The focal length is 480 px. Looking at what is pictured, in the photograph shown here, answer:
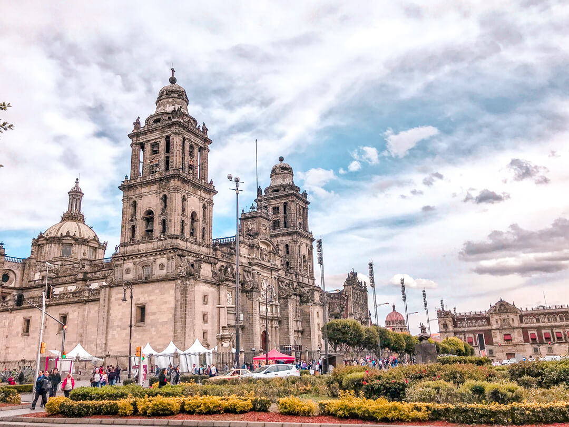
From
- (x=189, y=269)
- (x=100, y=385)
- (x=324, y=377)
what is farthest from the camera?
(x=189, y=269)

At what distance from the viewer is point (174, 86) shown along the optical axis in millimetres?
56562

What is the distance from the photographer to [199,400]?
1733 centimetres

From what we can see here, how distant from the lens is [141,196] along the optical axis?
5172cm

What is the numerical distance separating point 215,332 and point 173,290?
6564mm

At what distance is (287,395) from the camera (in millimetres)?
19688

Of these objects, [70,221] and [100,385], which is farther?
[70,221]

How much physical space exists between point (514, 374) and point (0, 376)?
39876 millimetres

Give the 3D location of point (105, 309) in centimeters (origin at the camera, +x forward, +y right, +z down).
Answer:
(4881, -1809, 970)

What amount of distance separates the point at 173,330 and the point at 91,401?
26.6 m

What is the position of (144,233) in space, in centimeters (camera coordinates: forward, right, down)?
(5072, -1471, 207)

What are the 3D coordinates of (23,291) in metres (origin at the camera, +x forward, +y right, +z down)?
(67.56, -36.44, 10.85)

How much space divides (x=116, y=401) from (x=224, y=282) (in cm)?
3288

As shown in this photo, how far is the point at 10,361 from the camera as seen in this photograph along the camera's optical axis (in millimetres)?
52875

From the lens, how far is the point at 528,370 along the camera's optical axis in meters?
21.1

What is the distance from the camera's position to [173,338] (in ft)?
146

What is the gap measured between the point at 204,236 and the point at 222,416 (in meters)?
37.4

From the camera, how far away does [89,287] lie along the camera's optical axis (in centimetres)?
5412

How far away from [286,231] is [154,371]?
39736mm

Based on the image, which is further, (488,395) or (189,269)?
(189,269)

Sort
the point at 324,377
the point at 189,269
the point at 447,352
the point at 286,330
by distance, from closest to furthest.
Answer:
the point at 324,377
the point at 189,269
the point at 286,330
the point at 447,352

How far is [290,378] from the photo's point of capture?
79.8ft

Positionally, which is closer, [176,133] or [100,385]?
[100,385]
